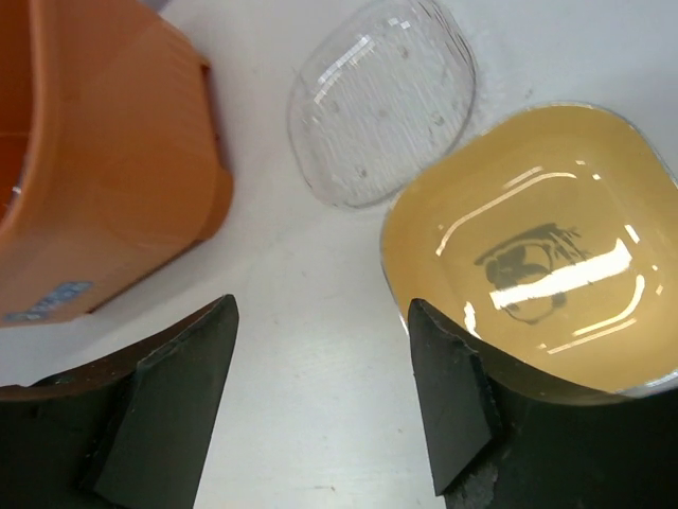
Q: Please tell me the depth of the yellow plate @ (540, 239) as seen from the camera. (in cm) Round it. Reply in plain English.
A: The range from the camera to the yellow plate @ (540, 239) is 23cm.
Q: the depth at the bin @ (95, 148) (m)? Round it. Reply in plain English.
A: From where the picture was taken, the bin @ (95, 148) is about 0.27m away.
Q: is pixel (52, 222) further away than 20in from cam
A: nope
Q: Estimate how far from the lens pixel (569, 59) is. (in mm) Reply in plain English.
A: In this image, the depth of pixel (569, 59) is roughly 236mm.
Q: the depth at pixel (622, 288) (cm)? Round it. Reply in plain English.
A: From the viewpoint of this photo, pixel (622, 288) is 21cm away.
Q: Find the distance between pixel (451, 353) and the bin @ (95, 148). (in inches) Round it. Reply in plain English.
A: In the real scene, pixel (451, 353) and the bin @ (95, 148) are separated by 11in, point to point.
